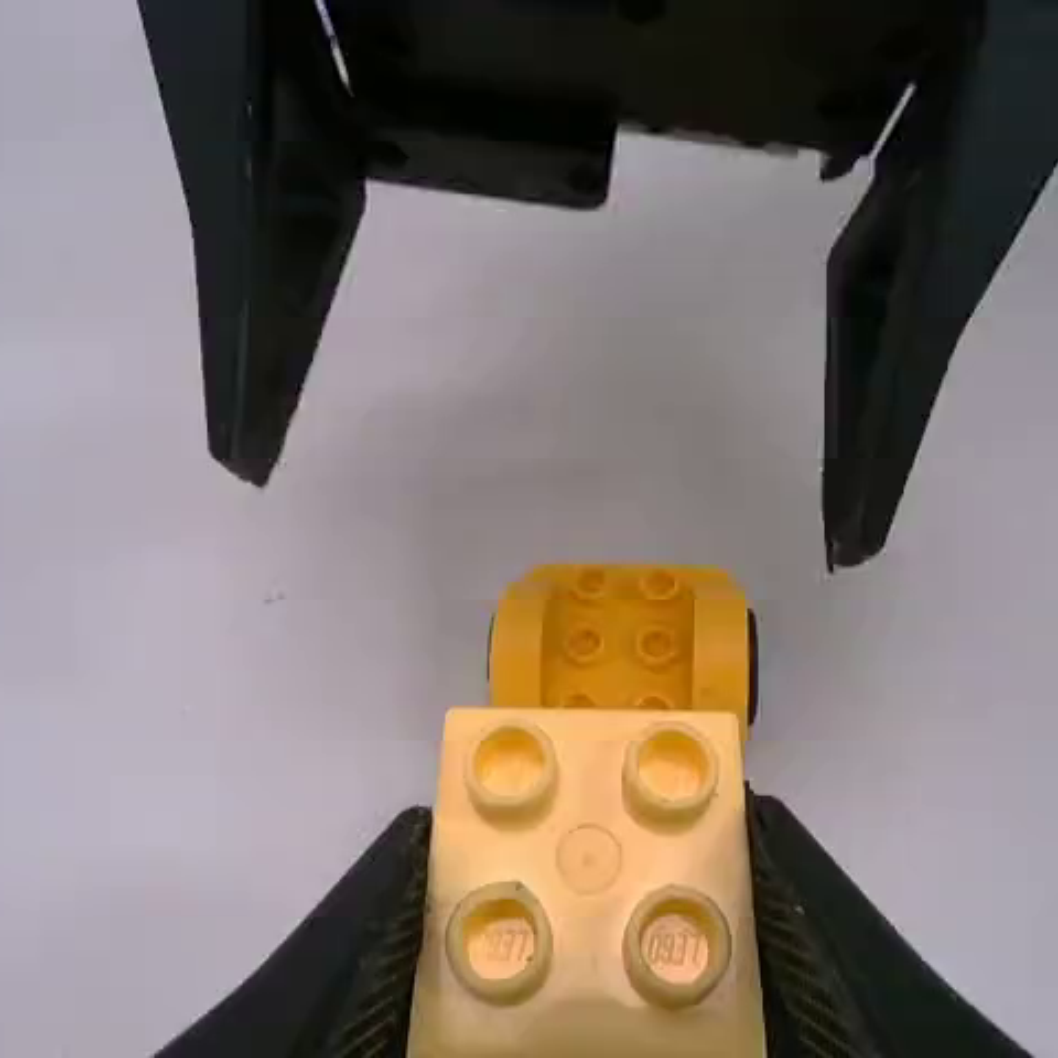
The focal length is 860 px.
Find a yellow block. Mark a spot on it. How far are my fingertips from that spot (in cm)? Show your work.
Where the fingertips would meet: at (592, 849), depth ≈ 9.5 cm
Yellow block: at (591, 913), depth ≈ 8.0 cm
Forward = object depth − fingertip depth = 8.0 − 9.5 = -1.5 cm
Right of the fingertips ≈ 0.0 cm
Down from the fingertips ≈ 0.1 cm
Total distance = √(forward² + right² + down²) = √((-1.5)² + 0.0² + 0.1²) = 1.5 cm
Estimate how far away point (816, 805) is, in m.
0.190
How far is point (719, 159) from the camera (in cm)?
33.8
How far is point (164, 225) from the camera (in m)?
0.349
